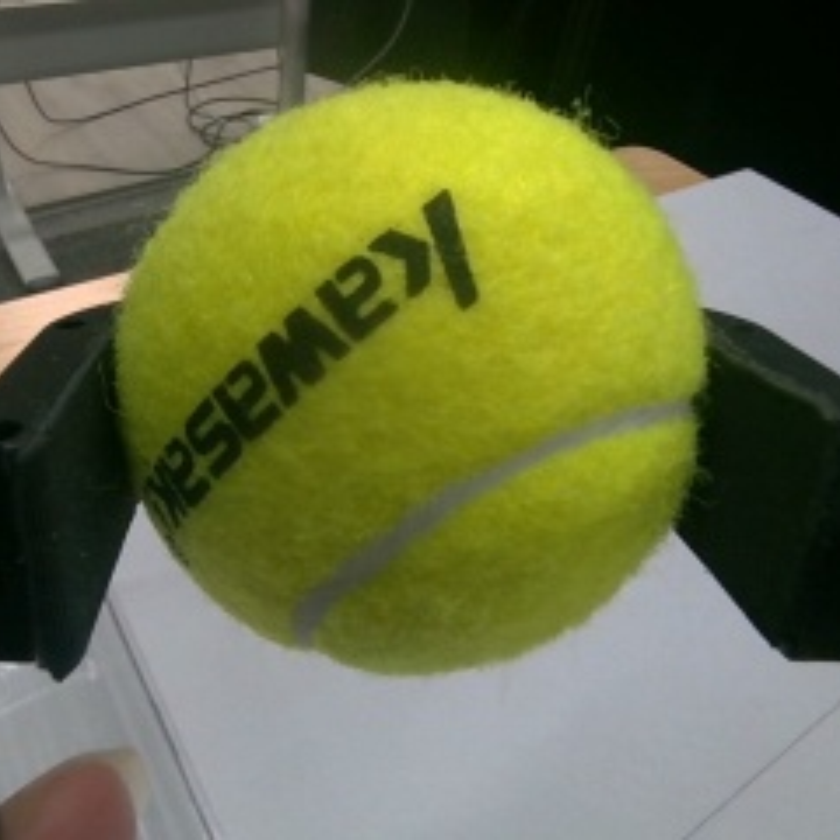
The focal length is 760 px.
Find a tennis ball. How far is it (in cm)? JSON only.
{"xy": [411, 365], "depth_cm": 7.3}
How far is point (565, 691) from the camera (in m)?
0.270
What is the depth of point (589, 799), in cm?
24.3
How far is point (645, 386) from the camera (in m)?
0.079
